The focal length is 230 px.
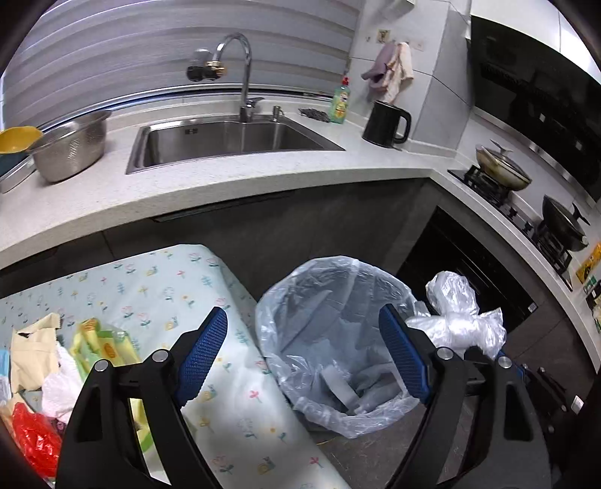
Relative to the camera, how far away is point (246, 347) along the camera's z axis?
242 mm

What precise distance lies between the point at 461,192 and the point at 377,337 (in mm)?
622

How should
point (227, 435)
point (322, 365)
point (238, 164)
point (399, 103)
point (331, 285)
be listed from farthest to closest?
point (399, 103) → point (322, 365) → point (238, 164) → point (331, 285) → point (227, 435)

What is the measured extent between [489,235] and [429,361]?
0.830m

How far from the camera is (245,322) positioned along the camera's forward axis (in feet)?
0.914

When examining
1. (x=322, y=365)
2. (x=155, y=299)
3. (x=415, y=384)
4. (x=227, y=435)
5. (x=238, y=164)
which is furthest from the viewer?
(x=322, y=365)

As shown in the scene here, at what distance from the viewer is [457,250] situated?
0.757 metres

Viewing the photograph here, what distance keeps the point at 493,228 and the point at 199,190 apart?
2.878 feet

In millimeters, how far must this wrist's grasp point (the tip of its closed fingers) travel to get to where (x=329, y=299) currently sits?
285

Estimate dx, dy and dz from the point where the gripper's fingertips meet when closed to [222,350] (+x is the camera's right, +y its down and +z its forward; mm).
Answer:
(-88, 85, 101)

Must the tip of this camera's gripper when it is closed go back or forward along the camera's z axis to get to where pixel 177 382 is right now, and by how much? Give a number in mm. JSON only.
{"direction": "back", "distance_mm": 67}

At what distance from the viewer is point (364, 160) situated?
1.954 ft

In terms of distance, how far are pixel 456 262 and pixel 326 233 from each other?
56.5 centimetres

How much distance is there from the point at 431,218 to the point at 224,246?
0.781 m

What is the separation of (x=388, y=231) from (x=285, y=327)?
26.91 inches

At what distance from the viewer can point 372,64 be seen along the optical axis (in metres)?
0.799

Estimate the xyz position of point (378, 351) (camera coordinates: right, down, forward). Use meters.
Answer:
(0.149, 0.207, 0.393)

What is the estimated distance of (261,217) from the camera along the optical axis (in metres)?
0.494

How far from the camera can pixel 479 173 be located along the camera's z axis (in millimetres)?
799

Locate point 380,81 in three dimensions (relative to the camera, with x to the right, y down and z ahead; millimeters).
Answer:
(332, -685, 758)

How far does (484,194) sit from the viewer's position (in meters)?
0.727

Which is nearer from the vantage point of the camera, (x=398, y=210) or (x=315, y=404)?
(x=315, y=404)

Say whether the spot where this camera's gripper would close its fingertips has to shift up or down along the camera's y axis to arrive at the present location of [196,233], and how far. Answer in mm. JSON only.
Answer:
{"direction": "up", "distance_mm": 55}

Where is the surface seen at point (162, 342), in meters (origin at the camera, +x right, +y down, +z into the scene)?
(-0.164, 0.116, 0.218)

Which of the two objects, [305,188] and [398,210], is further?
[398,210]

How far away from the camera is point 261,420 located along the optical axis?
7.14 inches

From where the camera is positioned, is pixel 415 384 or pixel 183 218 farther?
pixel 183 218
